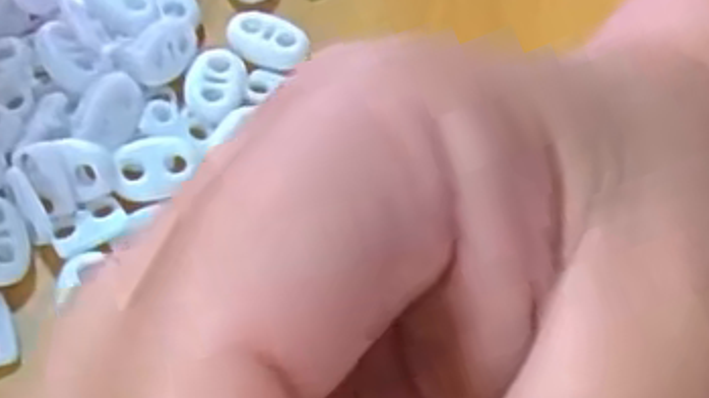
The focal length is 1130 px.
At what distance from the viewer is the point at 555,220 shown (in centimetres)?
12.3

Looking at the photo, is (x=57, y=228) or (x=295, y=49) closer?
(x=57, y=228)

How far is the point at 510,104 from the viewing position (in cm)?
12.4

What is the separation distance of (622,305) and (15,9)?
21.1cm

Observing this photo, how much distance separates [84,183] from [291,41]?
6.9 cm

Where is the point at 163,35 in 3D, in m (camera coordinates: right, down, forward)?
(-0.049, -0.042, 0.285)

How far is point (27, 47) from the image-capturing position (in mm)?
279

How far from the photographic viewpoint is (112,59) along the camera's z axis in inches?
11.00

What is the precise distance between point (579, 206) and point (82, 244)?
0.16 m

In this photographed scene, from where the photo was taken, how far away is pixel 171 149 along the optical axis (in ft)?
0.89

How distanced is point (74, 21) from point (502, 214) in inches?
7.59

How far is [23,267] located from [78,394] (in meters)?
0.15

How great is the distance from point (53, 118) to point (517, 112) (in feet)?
0.56

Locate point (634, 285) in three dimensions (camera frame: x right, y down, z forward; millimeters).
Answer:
(29, 9, 121)

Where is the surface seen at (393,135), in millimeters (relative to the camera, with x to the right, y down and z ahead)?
(4, -7, 116)

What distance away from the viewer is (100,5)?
289 millimetres

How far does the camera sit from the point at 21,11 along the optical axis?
0.939ft

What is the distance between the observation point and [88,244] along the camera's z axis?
257 mm

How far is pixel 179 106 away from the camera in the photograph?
0.922ft
